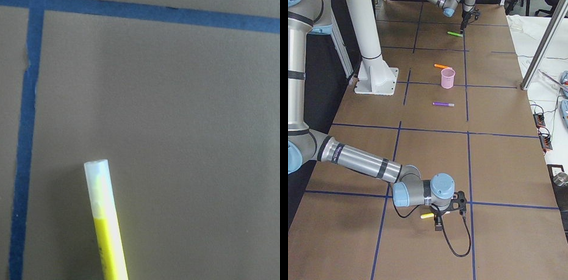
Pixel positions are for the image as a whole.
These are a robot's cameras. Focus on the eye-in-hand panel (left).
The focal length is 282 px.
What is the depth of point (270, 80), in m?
0.192
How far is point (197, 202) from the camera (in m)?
0.193
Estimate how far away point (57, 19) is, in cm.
18.7
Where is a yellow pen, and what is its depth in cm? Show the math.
Location: (102, 231)
Endpoints: (94, 223), (117, 219)
Apparent size = sqrt((117 - 94)^2 + (223 - 219)^2) = 23 px
True size: about 1.5 cm
Depth = focal length * true size / apparent size = 282 * 1.5 / 23 = 18.4 cm
